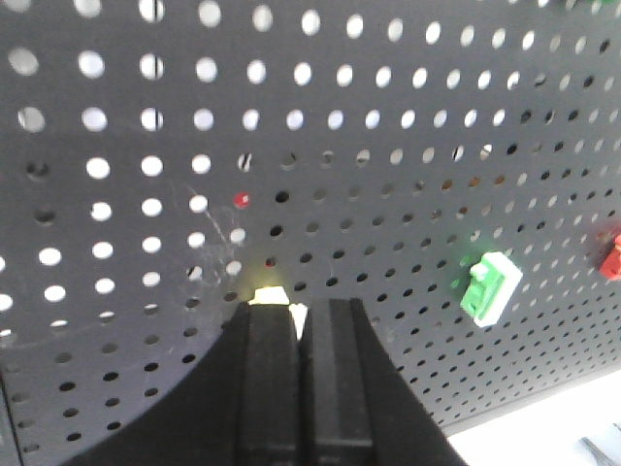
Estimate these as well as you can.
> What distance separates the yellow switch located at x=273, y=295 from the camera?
about 0.204 m
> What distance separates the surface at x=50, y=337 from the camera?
about 0.175 m
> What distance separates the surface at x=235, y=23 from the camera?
about 0.146 m
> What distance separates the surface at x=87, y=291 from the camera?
about 0.172 m
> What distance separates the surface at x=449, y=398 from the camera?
about 0.339 m
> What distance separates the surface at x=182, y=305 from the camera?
about 0.193 m
